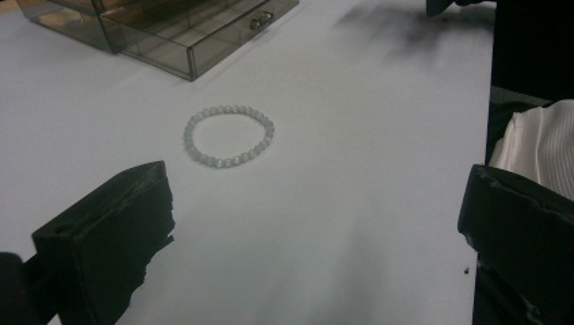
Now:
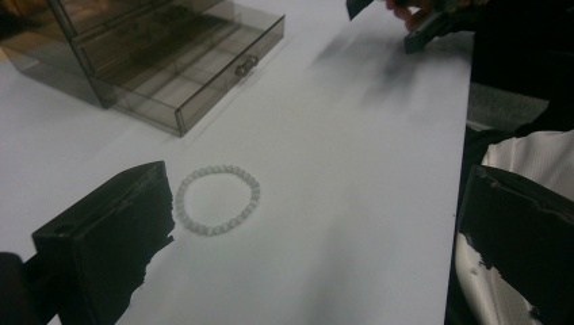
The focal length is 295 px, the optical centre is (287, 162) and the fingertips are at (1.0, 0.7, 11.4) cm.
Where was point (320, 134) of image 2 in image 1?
[338, 86]
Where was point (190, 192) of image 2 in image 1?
[199, 128]
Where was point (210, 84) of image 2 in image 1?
[224, 30]
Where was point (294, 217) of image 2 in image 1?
[310, 156]
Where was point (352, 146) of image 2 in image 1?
[373, 99]
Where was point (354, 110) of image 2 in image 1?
[374, 68]
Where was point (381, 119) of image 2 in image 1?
[403, 77]
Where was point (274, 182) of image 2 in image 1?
[289, 124]
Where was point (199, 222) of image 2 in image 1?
[208, 154]
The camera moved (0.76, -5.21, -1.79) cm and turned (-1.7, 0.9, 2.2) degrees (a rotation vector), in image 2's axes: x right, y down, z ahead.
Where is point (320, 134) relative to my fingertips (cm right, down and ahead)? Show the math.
Same point in image 1: (338, 86)
Lens distortion: small
Corrected for the turn = (338, 86) rotated by (1.7, -0.9, -2.2) degrees = (331, 75)
Disparity in y = 75 − 134 = -59 px
Pixels from centre = 75 − 162 = -87 px
Depth = (focal length × move down − pixels from centre × move ahead) ÷ disparity = (295 × (-5.21) − (-87) × (-1.79)) ÷ (-59) = (-1536.95 − 155.73) ÷ (-59) = -1692.68 ÷ (-59) = 28.7 cm
Right of the camera = (x − centre x) × depth ÷ focal length = (320 − 287) × 28.7 ÷ 295 = 3.2 cm
Down from the camera = (y − centre y) × depth ÷ focal length = (134 − 162) × 28.7 ÷ 295 = -2.7 cm
From the fingertips = (right, down, depth) − fingertips = (3.2, -2.7, 28.7) − (1.0, 0.7, 11.4) = (2.2, -3.4, 17.3) cm
Between the fingers? no
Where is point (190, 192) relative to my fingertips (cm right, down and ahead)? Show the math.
Same point in image 1: (199, 128)
Lens distortion: small
Corrected for the turn = (199, 128) rotated by (1.7, -0.9, -2.2) degrees = (192, 122)
Disparity in y = 122 − 192 = -70 px
Pixels from centre = 122 − 162 = -40 px
Depth = (focal length × move down − pixels from centre × move ahead) ÷ disparity = (295 × (-5.21) − (-40) × (-1.79)) ÷ (-70) = (-1536.95 − 71.6) ÷ (-70) = -1608.55 ÷ (-70) = 23.0 cm
Right of the camera = (x − centre x) × depth ÷ focal length = (190 − 287) × 23.0 ÷ 295 = -7.6 cm
Down from the camera = (y − centre y) × depth ÷ focal length = (192 − 162) × 23.0 ÷ 295 = 2.3 cm
From the fingertips = (right, down, depth) − fingertips = (-7.6, 2.3, 23.0) − (1.0, 0.7, 11.4) = (-8.6, 1.6, 11.6) cm
Between the fingers? no
